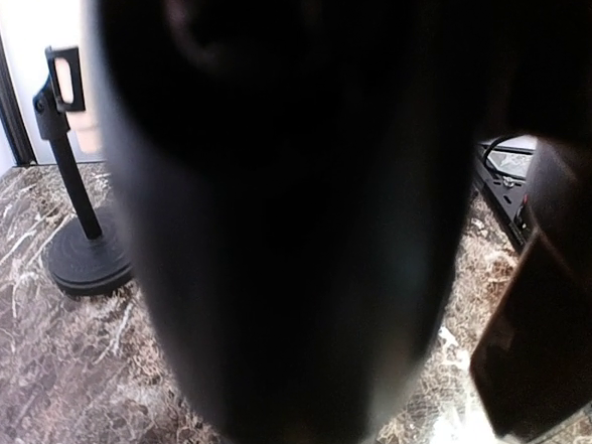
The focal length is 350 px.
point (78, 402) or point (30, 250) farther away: point (30, 250)
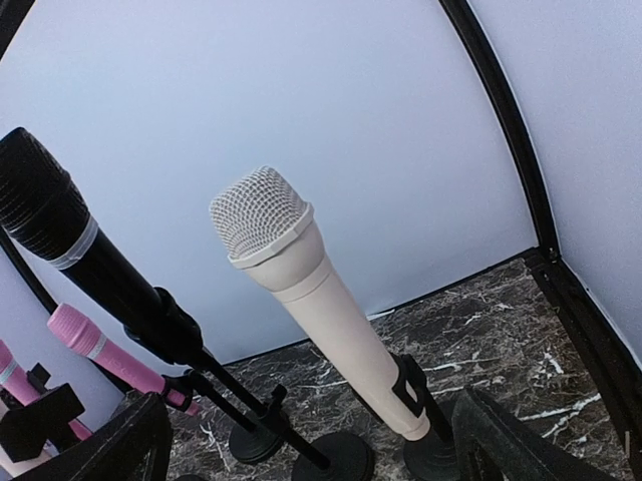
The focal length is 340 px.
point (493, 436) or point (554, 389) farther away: point (554, 389)
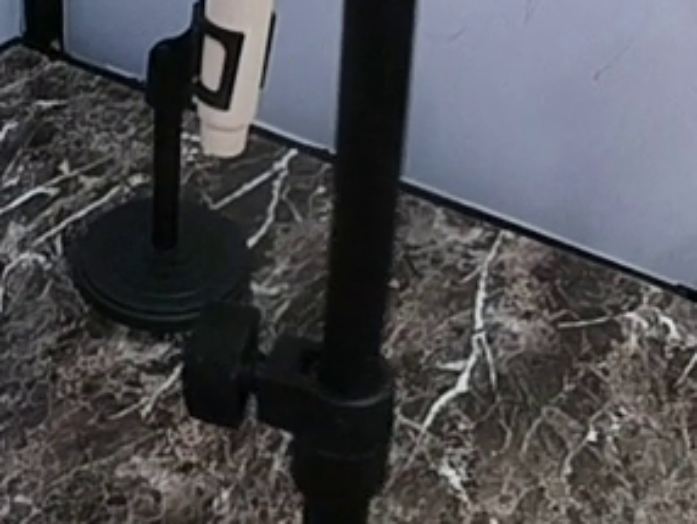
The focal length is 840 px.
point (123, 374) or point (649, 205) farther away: point (649, 205)
